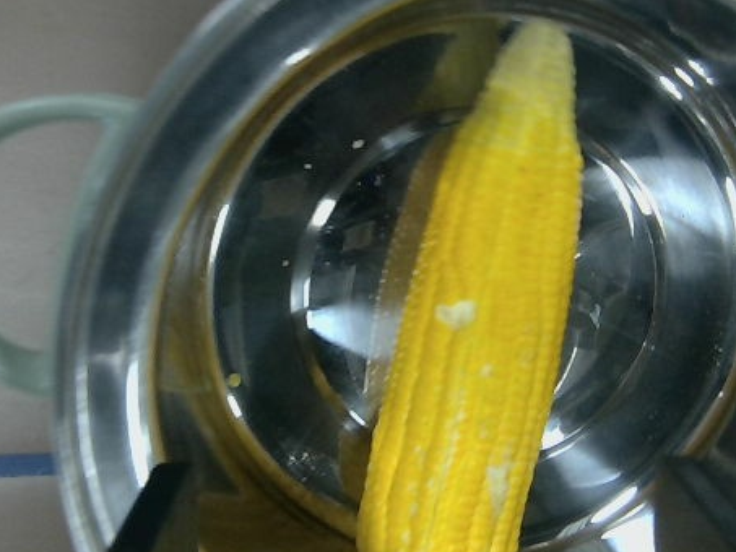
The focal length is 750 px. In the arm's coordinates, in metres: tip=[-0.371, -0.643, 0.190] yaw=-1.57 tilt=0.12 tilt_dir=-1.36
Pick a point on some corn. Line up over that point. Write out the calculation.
Corn: at (455, 447)
Spot straight below the gripper: (356, 332)
Gap right in the picture ≈ 0.021 m
Gap up in the picture ≈ -0.017 m
Picture right, in the arm's axes = (cos(yaw), sin(yaw)) = (cos(-1.57), sin(-1.57)) = (0.001, -1.000)
Picture up, in the arm's axes = (-sin(yaw), cos(yaw)) = (1.000, 0.001)
Move = gap right × picture right + gap up × picture up = 0.021 × (0.001, -1.000) + (-0.017) × (1.000, 0.001) = (-0.017, -0.021) m
Target = tip + move = (-0.371, -0.643) + (-0.017, -0.021) = (-0.388, -0.664) m
Length of the move = √((-0.017)² + (-0.021)²) = 0.027 m
Lined up before the move (within 0.02 m)? 0.027 ≥ 0.02, so no
